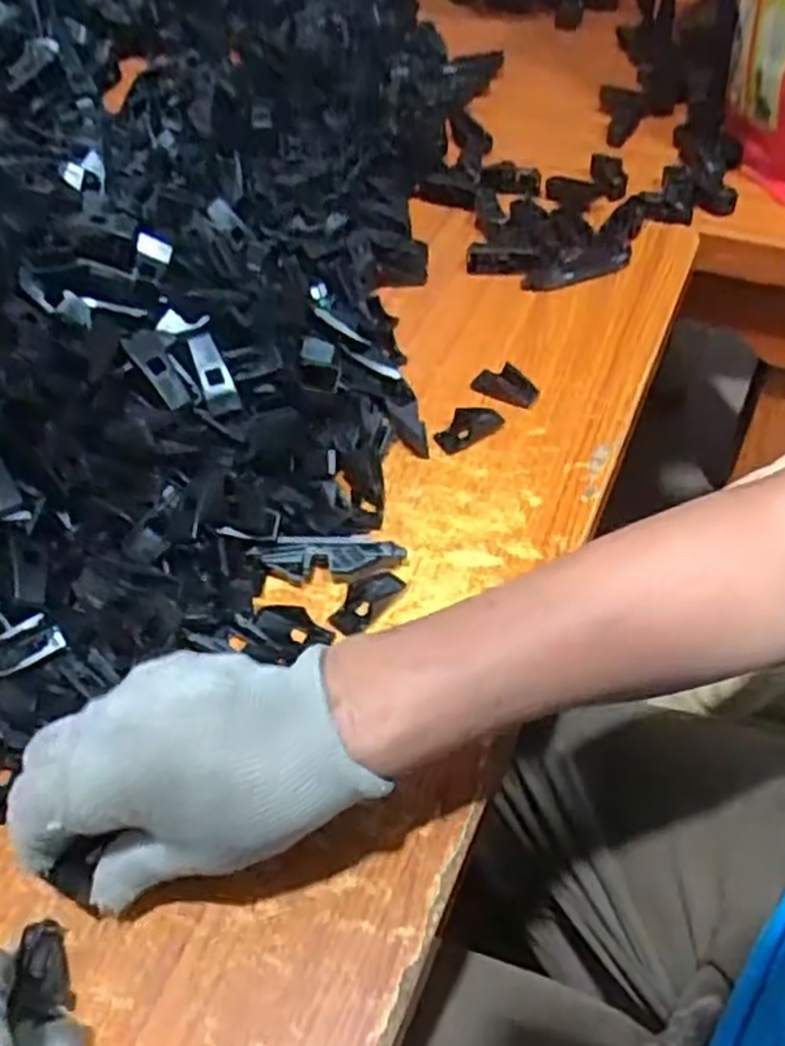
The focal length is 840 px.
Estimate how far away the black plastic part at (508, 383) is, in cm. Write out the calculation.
Edge pixels: (475, 376), (538, 397)
True span ≈ 4.1 cm
Span in pixels = sqrt((538 - 475)^2 + (397 - 376)^2) = 66 px
Distance = focal length * true span / span in pixels = 840 * 4.1 / 66 = 52.2 cm
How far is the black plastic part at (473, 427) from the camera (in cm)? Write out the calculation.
Edge pixels: (436, 445), (497, 411)
True span ≈ 4.1 cm
Span in pixels = sqrt((497 - 436)^2 + (445 - 411)^2) = 70 px
Distance = focal length * true span / span in pixels = 840 * 4.1 / 70 = 49.2 cm
